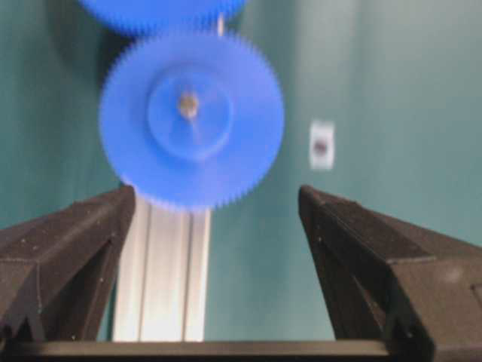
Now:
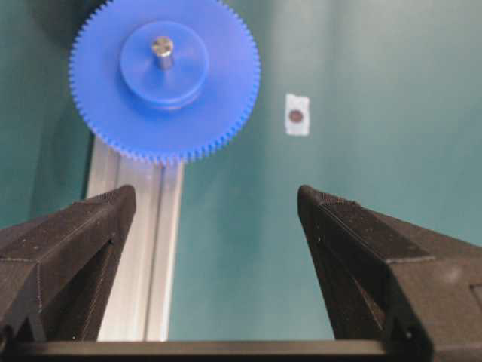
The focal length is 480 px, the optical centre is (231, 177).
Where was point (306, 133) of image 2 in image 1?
[331, 165]
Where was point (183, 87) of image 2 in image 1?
[208, 138]
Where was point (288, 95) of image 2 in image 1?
[312, 126]
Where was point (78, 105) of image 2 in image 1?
[108, 153]
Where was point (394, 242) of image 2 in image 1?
on the gripper
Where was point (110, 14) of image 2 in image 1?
[135, 61]
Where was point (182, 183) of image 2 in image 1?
[209, 218]
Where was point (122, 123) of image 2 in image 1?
[150, 172]
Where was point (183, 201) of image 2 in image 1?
[210, 236]
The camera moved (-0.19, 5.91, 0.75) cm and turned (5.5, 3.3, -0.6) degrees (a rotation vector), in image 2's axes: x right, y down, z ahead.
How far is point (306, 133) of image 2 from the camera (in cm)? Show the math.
Match in image 1: (331, 165)
Lens distortion: small
Without the rotation = (331, 165) rotated by (-5.5, -3.3, 0.6) degrees = (303, 212)
Shift in y = 212 - 133 = 79 px
Pixels from centre = 212 - 177 = 35 px
Depth = (focal length * move down - pixels from centre * move ahead) / shift = (480 * 5.91 - 35 * 0.75) / 79 = (2836.8 - 26.25) / 79 = 2810.55 / 79 = 35.6 cm
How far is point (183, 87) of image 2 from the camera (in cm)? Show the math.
Match in image 1: (208, 138)
Lens distortion: small
Without the rotation = (208, 138) rotated by (-5.5, -3.3, 0.6) degrees = (180, 184)
Shift in y = 184 - 87 = 97 px
Pixels from centre = 184 - 177 = 7 px
Depth = (focal length * move down - pixels from centre * move ahead) / shift = (480 * 5.91 - 7 * 0.75) / 97 = (2836.8 - 5.25) / 97 = 2831.55 / 97 = 29.2 cm
